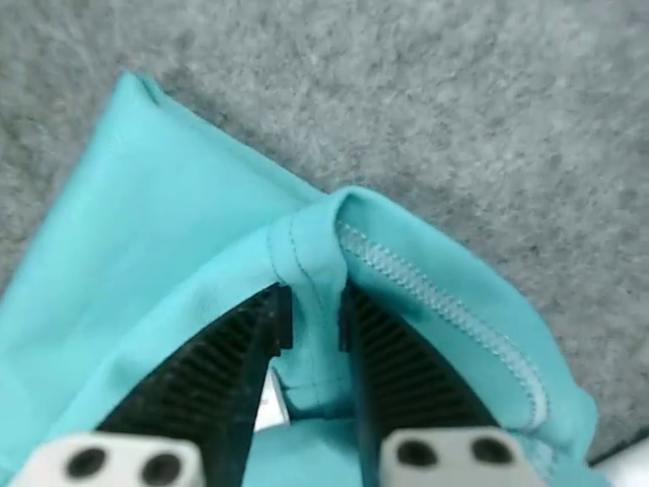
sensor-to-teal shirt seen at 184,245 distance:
13 centimeters
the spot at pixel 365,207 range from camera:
12 centimeters
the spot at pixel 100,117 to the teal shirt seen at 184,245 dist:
4 centimeters
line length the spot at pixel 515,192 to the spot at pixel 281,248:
7 centimeters
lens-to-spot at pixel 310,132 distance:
12 centimeters
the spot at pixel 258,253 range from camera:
12 centimeters
